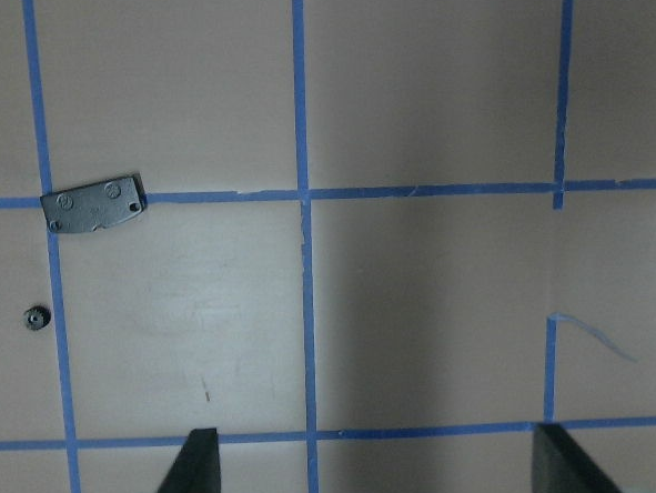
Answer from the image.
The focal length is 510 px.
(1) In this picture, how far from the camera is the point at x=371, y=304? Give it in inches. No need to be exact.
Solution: 20 in
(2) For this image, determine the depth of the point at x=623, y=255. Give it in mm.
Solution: 500 mm
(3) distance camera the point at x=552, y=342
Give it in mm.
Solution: 510 mm
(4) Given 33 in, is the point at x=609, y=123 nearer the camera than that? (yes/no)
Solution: Yes
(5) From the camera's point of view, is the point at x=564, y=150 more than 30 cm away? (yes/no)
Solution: Yes
